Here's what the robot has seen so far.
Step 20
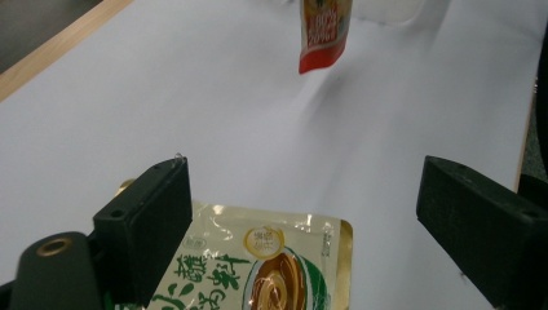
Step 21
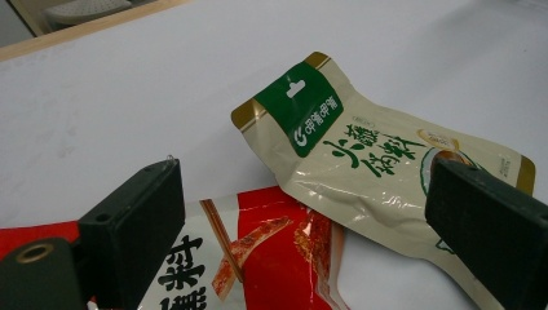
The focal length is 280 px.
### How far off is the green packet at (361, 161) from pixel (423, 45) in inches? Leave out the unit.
7

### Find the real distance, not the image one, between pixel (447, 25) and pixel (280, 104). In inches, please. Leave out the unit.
10

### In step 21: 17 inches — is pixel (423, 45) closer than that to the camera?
yes

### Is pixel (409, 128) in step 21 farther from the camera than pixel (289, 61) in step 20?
no

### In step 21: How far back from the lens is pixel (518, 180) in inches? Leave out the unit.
7

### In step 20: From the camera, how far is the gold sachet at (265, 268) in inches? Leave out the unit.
7

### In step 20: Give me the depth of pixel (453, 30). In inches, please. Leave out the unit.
12

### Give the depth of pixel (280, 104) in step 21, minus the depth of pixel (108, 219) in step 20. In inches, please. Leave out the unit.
4

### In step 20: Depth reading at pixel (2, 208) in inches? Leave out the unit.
10

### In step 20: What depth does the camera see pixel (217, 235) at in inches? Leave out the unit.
8

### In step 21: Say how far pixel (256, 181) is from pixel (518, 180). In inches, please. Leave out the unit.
7

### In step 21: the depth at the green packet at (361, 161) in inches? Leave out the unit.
7

